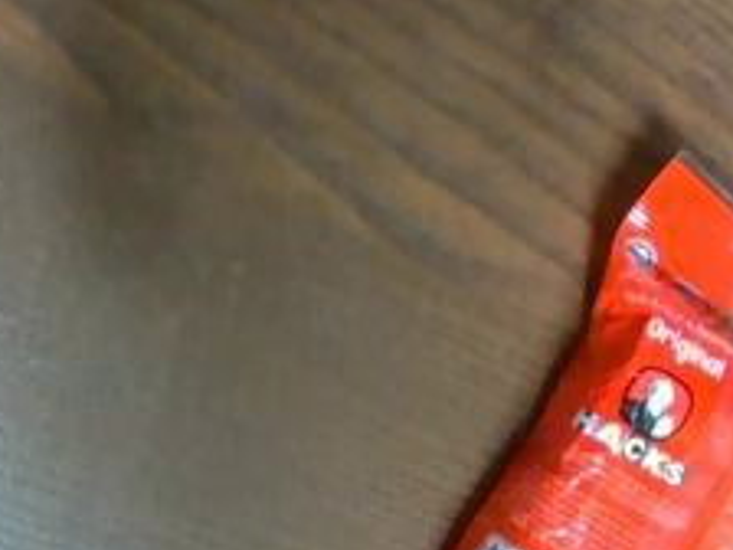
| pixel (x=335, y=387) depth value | 27.3 cm |
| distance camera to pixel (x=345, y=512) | 27.5 cm |
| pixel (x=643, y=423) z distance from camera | 26.1 cm |
